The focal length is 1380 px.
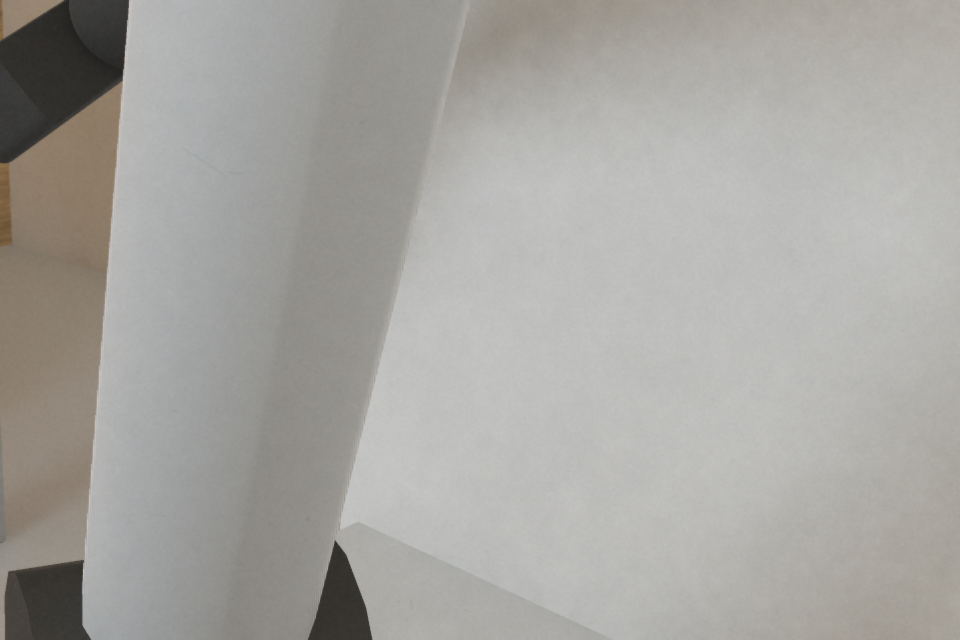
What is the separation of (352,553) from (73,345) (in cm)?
302.0

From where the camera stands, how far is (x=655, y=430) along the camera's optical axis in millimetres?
557

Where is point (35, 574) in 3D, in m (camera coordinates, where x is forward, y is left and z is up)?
(0.332, 0.107, -0.061)

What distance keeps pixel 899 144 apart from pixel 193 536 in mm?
296

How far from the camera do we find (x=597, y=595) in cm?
59.5

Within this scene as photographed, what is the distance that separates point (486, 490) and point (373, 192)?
0.41 meters

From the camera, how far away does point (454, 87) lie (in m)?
0.59

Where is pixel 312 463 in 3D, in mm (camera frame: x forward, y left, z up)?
(271, 33, -28)

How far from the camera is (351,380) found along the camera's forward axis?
0.27m

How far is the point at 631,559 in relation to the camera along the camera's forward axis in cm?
57.9

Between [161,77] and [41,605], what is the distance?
0.15m

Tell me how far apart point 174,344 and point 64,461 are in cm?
275.0

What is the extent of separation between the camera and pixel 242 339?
0.24 meters

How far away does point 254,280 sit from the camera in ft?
0.77

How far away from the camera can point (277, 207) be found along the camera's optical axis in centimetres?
22.6

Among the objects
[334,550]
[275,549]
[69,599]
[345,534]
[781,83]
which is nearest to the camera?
[275,549]

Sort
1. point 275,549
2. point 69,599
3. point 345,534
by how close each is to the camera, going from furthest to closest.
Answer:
1. point 345,534
2. point 69,599
3. point 275,549

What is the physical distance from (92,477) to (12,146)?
9.84 inches

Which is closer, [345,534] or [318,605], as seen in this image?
[318,605]

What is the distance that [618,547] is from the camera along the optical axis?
0.58 metres

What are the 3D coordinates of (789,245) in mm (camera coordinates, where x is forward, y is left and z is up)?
(502, -113, 27)

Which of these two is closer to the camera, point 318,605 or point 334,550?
point 318,605
